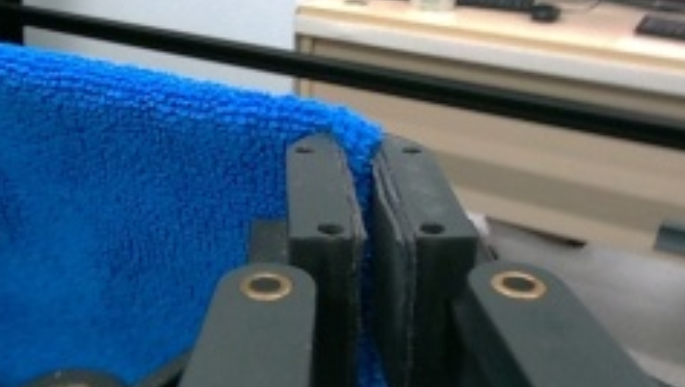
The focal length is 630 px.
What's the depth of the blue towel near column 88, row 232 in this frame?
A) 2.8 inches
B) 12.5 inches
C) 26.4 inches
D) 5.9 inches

D

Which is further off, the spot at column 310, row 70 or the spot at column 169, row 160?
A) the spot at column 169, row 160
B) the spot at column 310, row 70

B

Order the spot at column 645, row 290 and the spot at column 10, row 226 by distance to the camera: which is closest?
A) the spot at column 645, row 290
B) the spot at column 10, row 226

B

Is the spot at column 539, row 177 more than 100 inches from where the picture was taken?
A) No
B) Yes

A

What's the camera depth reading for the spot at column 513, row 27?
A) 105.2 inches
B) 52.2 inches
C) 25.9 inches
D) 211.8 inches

B

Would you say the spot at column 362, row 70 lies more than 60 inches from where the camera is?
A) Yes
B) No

B

